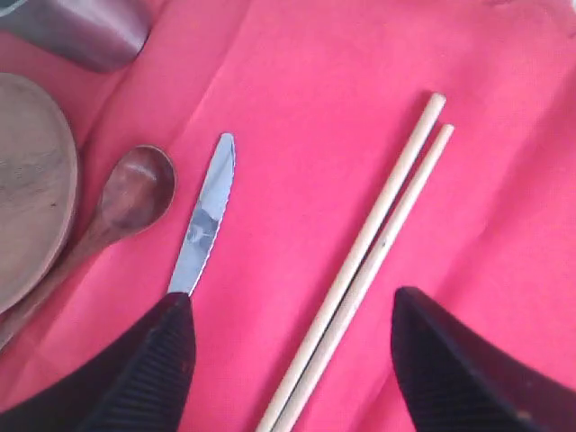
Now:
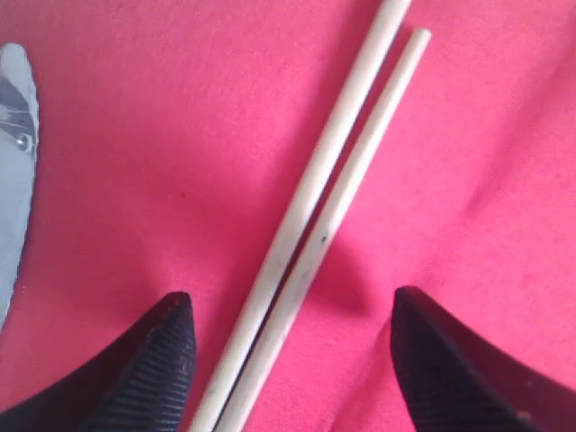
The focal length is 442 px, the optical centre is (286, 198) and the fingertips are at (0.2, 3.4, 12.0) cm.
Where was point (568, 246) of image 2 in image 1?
[556, 263]
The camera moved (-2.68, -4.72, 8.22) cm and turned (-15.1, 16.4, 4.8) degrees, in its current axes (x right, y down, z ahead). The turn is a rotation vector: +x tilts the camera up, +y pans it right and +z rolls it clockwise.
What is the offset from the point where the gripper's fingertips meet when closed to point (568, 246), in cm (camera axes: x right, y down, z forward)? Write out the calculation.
In image 1: (556, 263)
Lens distortion: small
Corrected for the turn = (556, 263) rotated by (15.1, -16.4, -4.8) degrees = (404, 129)
Shift in x = 404 - 568 = -164 px
Pixels from centre = 404 - 286 = 118 px
Depth = (focal length × move right - pixels from centre × move ahead) / shift = (442 × (-2.68) - 118 × 8.22) / (-164) = (-1184.56 - 969.96) / (-164) = -2154.52 / (-164) = 13.1 cm
Right of the camera ≈ 8.2 cm
Down from the camera ≈ 1.4 cm
Offset = (right, down, depth) - fingertips = (8.2, 1.4, 13.1) - (0.2, 3.4, 12.0) = (8.0, -2.0, 1.1) cm
Would the fingertips close on that exact spot? no
